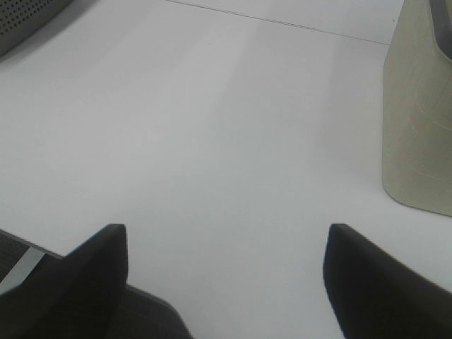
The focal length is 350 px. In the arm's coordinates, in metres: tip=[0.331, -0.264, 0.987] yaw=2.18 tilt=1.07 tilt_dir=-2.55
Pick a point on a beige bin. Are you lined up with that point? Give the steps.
Beige bin: at (418, 65)
Going straight down, the gripper lands: below the picture
Offset right in the picture: about 0.195 m
Offset up in the picture: about 0.238 m
Picture right, in the arm's axes = (cos(yaw), sin(yaw)) = (cos(2.18), sin(2.18)) = (-0.572, 0.820)
Picture up, in the arm's axes = (-sin(yaw), cos(yaw)) = (-0.820, -0.572)
Move = offset right * picture right + offset up * picture up = 0.195 * (-0.572, 0.820) + 0.238 * (-0.820, -0.572) = (-0.307, 0.024) m
Target = tip + move = (0.331, -0.264) + (-0.307, 0.024) = (0.024, -0.240) m
Distance to move = sqrt((-0.307)^2 + 0.024^2) = 0.308 m
Lined up (within 0.02 m)? 0.308 >= 0.02, so no
